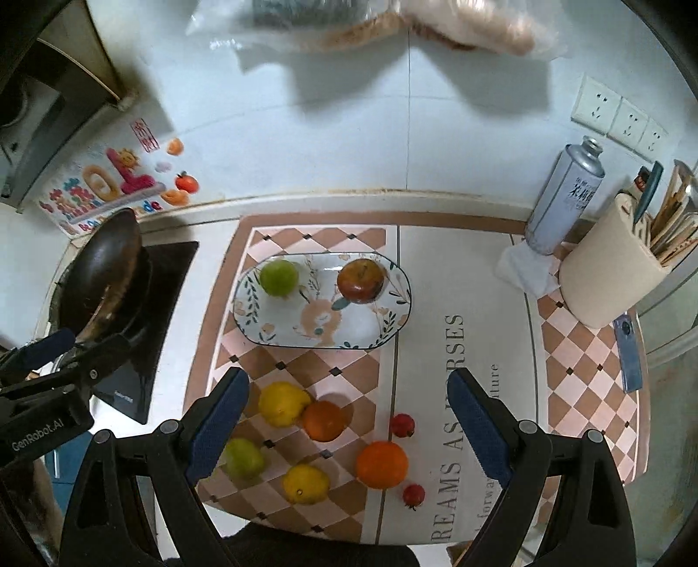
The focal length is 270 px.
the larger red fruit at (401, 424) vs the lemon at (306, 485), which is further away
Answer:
The larger red fruit
